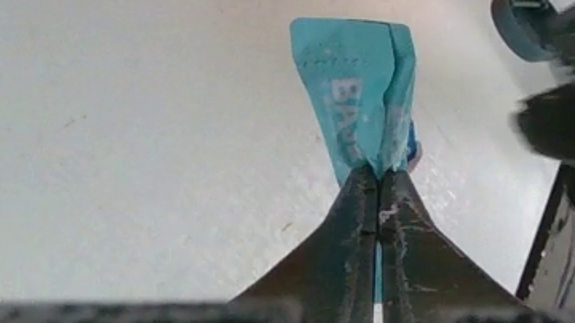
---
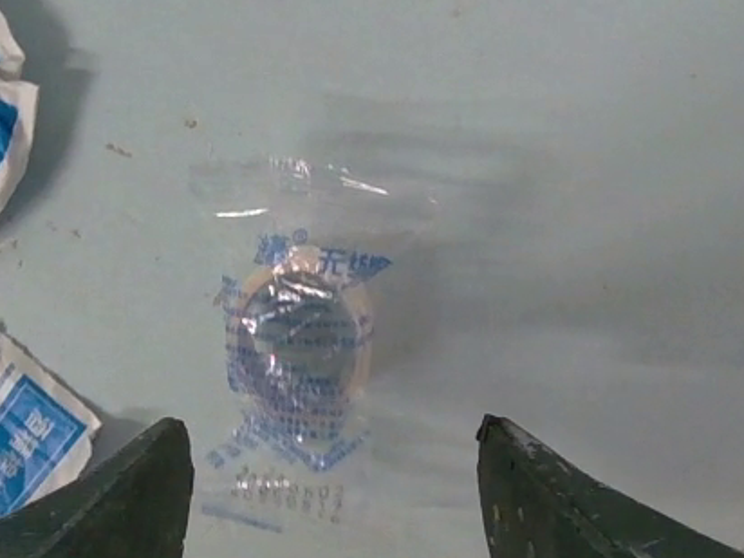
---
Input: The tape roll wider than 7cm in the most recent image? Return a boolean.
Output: false
